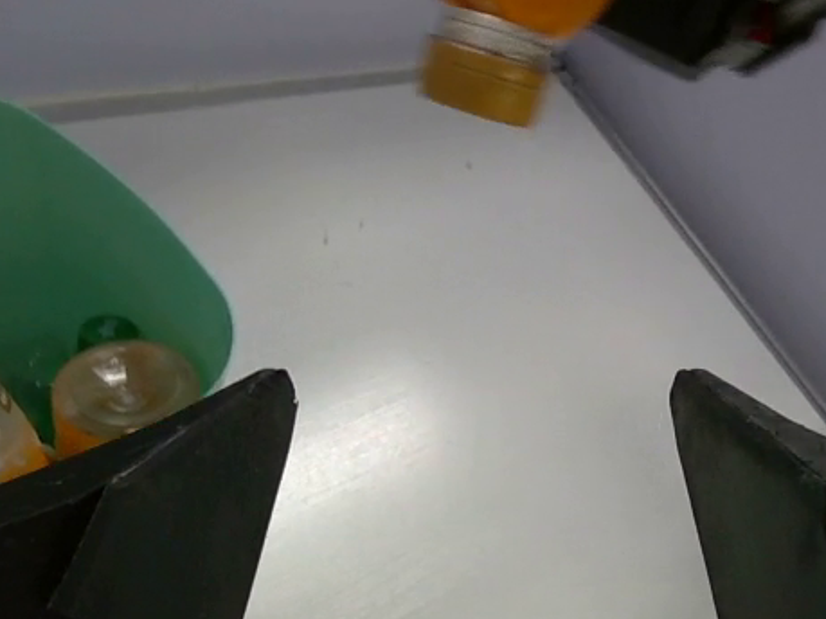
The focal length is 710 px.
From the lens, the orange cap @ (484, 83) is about 0.21 m away.
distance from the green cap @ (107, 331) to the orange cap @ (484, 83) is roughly 0.29 m
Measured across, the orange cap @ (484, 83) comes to 0.02 m.
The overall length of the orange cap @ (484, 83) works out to 0.04 m.
